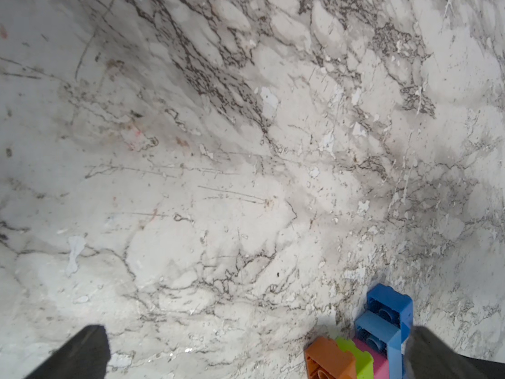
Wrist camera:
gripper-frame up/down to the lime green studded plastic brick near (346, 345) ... down: 14 cm
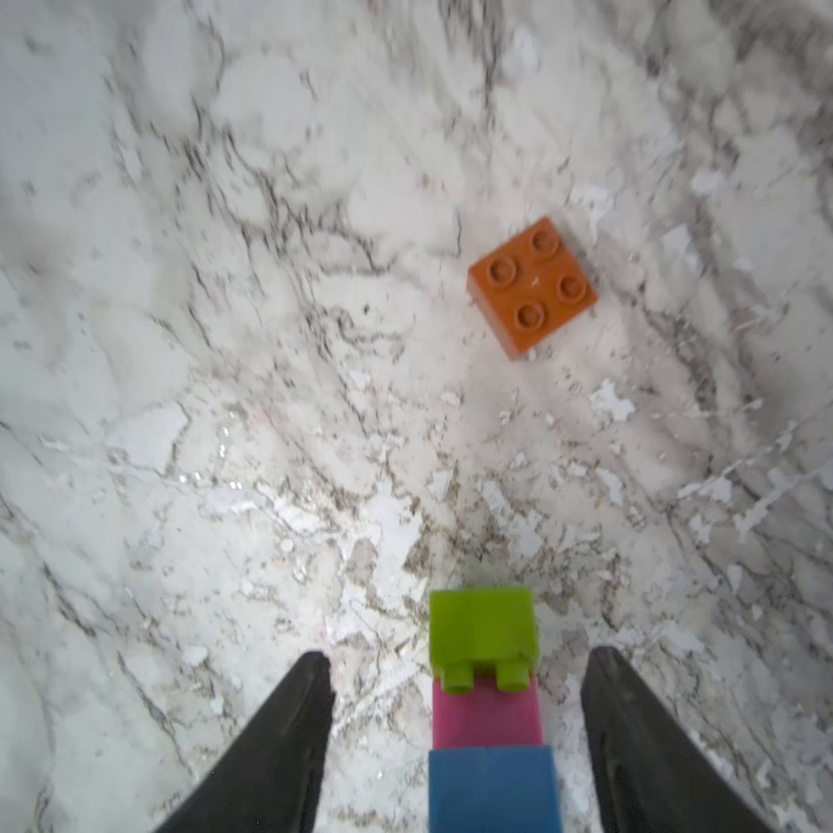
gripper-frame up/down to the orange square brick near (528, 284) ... up: 5 cm
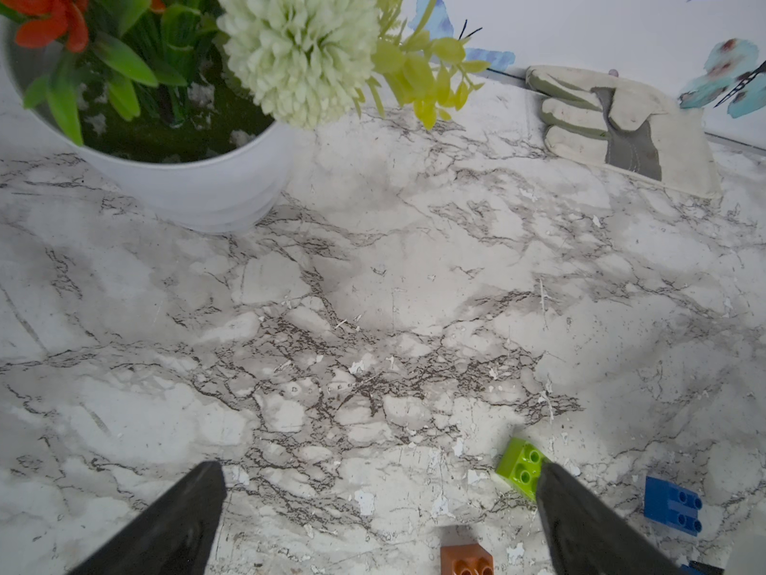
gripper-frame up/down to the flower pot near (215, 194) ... up: 5 cm
